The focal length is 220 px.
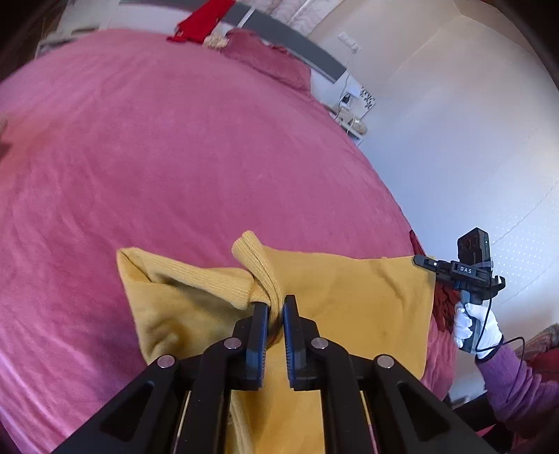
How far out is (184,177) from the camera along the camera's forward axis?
243mm

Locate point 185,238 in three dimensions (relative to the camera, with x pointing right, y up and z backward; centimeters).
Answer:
(-9.1, 0.5, -20.3)

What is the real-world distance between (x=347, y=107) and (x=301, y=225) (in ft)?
6.078

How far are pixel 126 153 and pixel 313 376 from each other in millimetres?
294

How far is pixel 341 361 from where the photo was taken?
0.062 metres

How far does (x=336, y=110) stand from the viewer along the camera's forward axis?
61.13 inches

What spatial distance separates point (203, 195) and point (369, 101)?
80.52 inches

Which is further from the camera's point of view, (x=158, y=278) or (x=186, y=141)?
(x=186, y=141)

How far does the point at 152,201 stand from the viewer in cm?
20.0

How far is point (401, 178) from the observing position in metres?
1.378

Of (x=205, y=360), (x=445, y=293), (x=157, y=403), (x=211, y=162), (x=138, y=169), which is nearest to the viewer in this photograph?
(x=157, y=403)

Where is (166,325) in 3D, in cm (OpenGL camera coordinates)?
(-6.6, -5.0, -11.2)

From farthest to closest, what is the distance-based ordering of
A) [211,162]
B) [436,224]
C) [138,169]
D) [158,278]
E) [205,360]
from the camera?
1. [436,224]
2. [211,162]
3. [138,169]
4. [158,278]
5. [205,360]

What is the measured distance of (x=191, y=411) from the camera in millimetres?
39

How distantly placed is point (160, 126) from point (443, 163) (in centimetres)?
152.0

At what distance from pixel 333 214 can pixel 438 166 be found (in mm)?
1258

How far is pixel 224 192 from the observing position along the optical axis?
0.266 metres

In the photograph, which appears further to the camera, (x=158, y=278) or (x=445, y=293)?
(x=445, y=293)

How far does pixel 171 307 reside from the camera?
11.5 centimetres

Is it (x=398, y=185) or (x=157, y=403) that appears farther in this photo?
(x=398, y=185)

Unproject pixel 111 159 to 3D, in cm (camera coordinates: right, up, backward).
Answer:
(-19.9, 10.2, -18.9)

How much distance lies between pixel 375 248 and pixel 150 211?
43.5 centimetres

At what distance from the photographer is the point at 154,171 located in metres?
0.220
